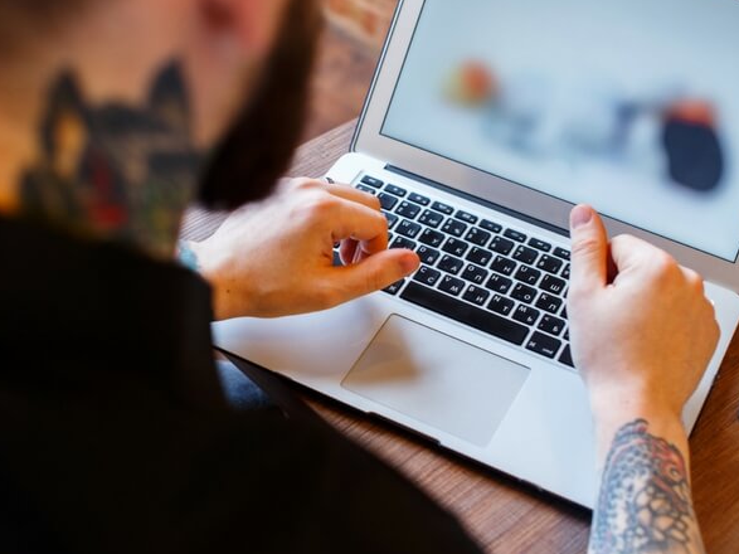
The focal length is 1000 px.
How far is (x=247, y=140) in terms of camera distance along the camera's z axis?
22.3 inches

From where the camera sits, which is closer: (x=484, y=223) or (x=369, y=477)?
(x=369, y=477)

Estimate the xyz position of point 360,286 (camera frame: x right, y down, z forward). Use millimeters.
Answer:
(-8, 8, 879)

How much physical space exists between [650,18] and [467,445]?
0.44 meters

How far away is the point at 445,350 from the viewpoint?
2.89 ft

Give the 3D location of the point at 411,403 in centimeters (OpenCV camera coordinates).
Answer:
(3, 11, 83)

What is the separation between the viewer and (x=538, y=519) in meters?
0.78

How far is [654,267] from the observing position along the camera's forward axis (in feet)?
2.77

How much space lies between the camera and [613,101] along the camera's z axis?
3.11 feet

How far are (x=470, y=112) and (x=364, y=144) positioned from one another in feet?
0.38

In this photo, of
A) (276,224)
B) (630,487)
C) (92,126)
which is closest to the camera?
(92,126)

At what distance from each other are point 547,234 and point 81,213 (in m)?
0.60

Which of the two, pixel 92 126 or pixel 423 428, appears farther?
pixel 423 428

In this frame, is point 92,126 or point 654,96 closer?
point 92,126

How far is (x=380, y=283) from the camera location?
2.90ft

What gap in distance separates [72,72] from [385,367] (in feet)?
1.58

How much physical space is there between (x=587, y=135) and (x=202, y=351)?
57 cm

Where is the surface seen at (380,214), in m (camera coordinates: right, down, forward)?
(0.01, -0.06, 0.92)

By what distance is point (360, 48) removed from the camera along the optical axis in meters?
2.71

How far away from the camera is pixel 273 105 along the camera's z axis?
0.57 metres

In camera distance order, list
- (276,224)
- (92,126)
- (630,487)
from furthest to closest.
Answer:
1. (276,224)
2. (630,487)
3. (92,126)

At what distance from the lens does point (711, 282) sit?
93 centimetres

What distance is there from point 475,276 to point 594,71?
23 cm
